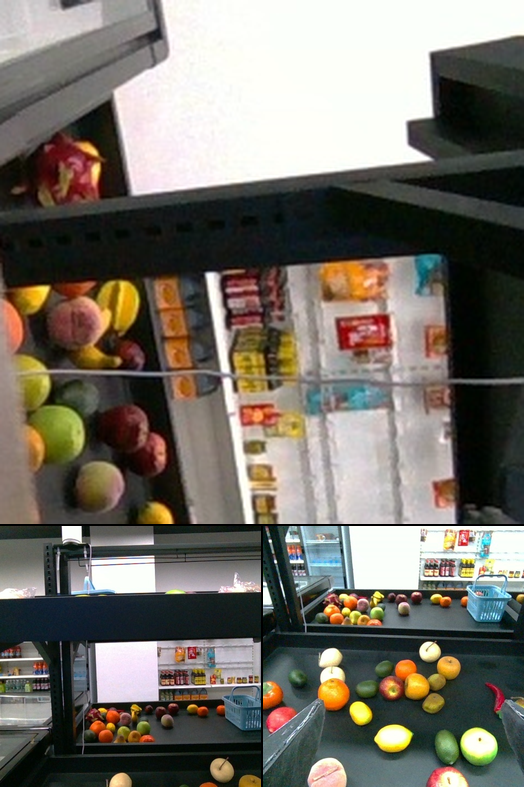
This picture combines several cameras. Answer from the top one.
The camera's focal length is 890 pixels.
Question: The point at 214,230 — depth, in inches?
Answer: Roughly 27.0in from the viewpoint.

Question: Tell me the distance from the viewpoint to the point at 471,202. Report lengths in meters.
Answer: Somewhere near 0.566m.

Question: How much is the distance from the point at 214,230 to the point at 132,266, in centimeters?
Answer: It's about 7.5cm.

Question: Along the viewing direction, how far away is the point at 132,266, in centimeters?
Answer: 70.7cm from the camera.

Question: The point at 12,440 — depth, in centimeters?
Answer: Estimated at 7.0cm.

